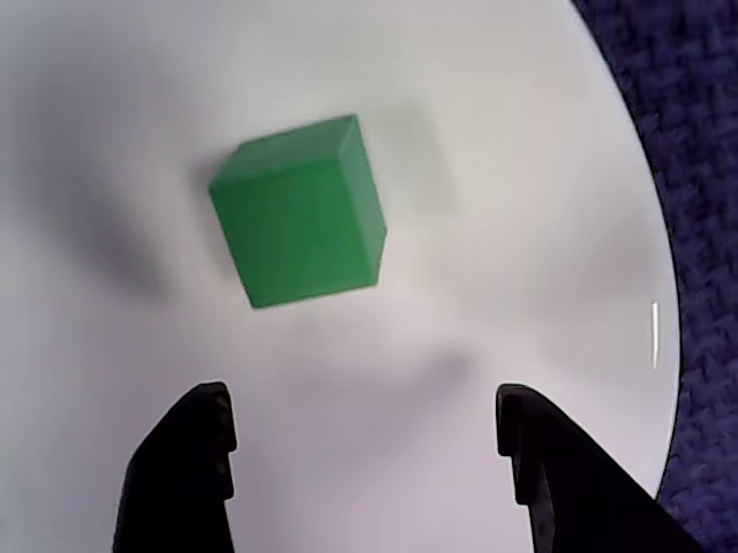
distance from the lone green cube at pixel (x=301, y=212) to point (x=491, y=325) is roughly 44mm
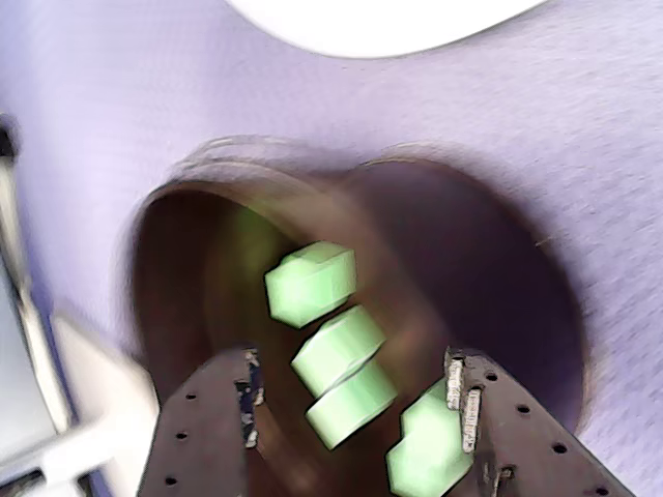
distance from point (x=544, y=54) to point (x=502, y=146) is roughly 36mm
